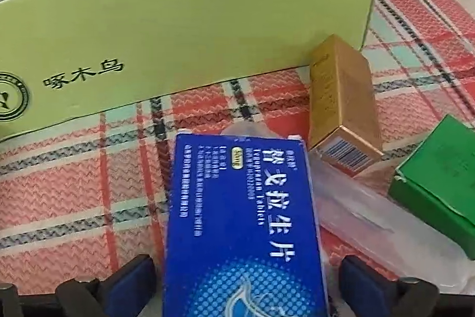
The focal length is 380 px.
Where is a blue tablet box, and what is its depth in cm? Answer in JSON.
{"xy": [244, 288], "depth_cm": 11.7}
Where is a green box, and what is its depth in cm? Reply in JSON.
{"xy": [457, 183], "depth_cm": 16.9}
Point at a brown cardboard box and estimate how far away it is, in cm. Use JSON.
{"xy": [344, 133], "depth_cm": 17.2}
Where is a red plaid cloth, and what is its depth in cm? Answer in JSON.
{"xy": [76, 195], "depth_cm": 18.3}
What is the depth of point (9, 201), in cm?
17.9
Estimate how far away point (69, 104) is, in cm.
20.5
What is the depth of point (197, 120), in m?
0.21
